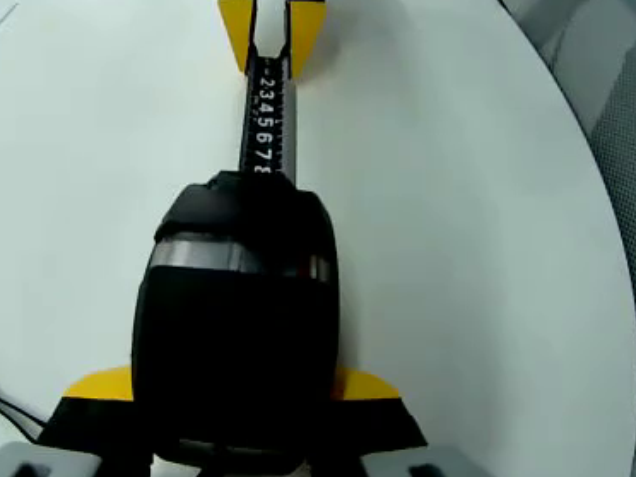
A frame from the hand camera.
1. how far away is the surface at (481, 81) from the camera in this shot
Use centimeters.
24
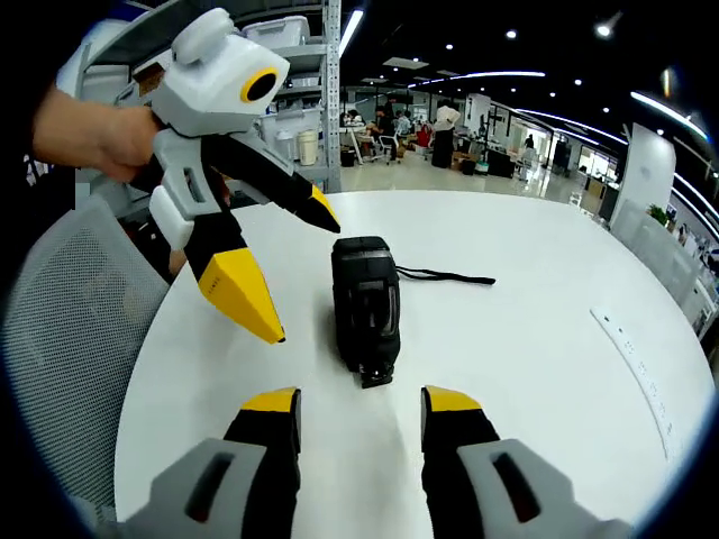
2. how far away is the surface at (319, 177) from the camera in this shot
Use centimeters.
90
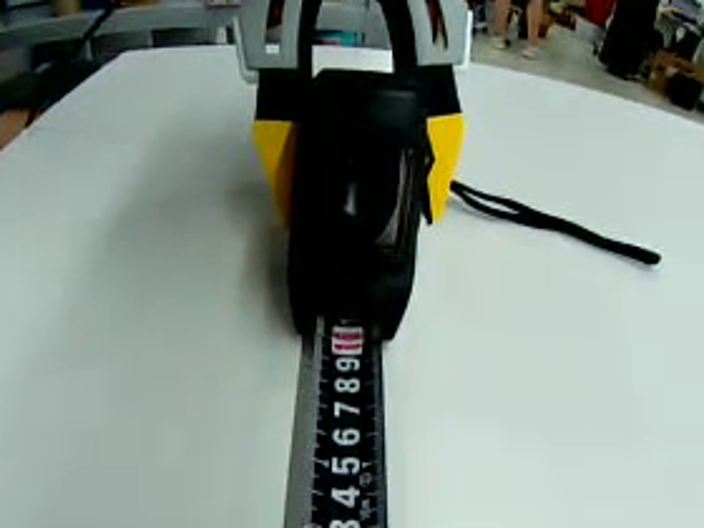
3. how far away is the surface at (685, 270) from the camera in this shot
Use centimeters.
27
